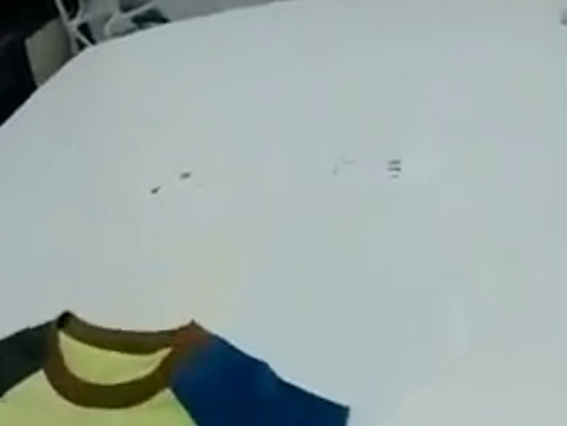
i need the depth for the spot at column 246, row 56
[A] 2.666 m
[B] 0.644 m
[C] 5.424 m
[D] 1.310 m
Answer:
[B]
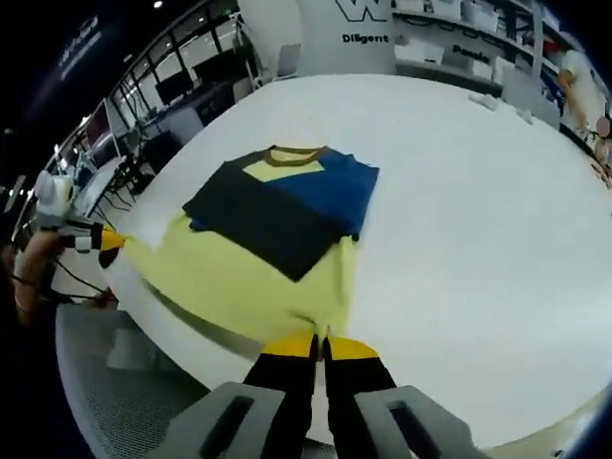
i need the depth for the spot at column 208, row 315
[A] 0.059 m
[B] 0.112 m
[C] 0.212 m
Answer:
[C]
